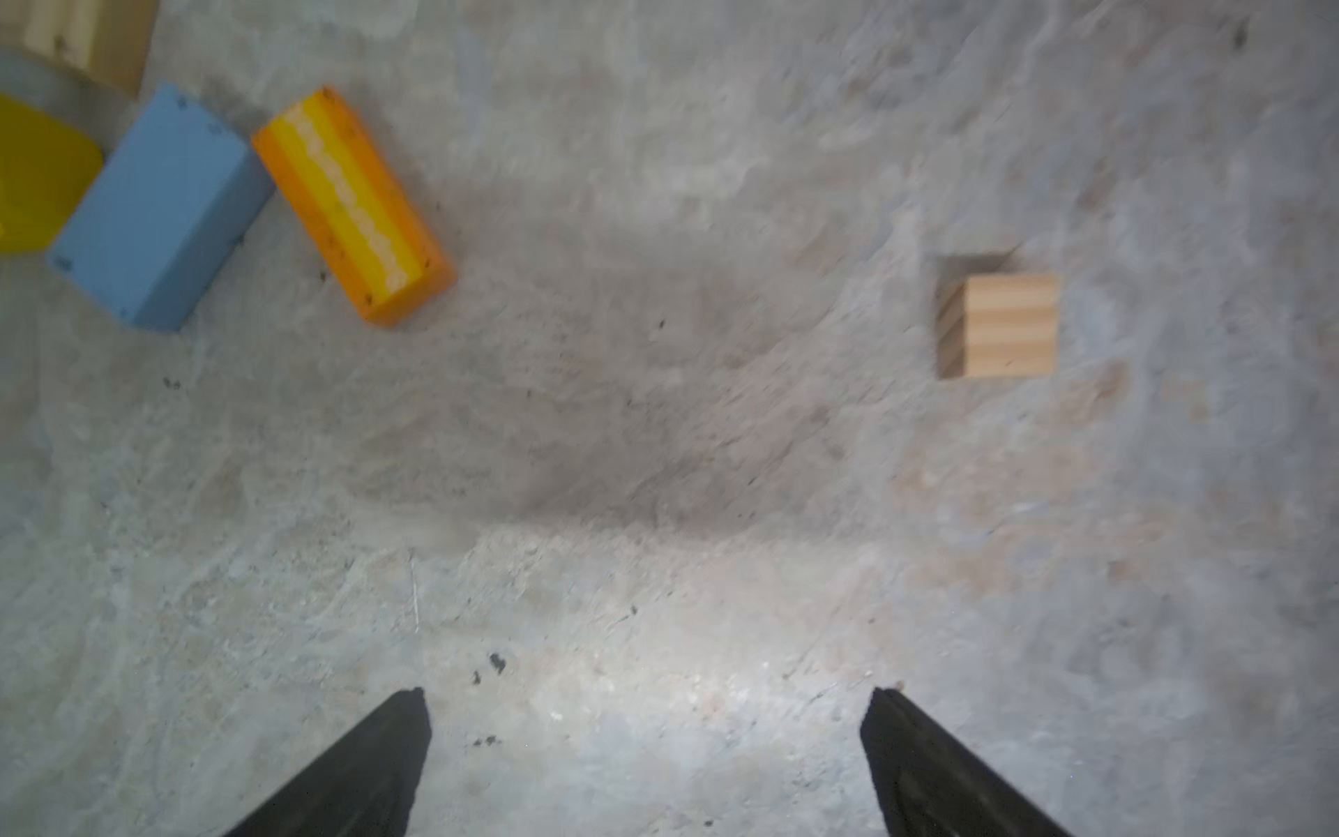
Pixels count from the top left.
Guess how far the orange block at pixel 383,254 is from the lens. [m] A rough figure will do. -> 0.14 m
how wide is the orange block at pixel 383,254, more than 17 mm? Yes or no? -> Yes
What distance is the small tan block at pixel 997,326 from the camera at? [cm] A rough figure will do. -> 15 cm
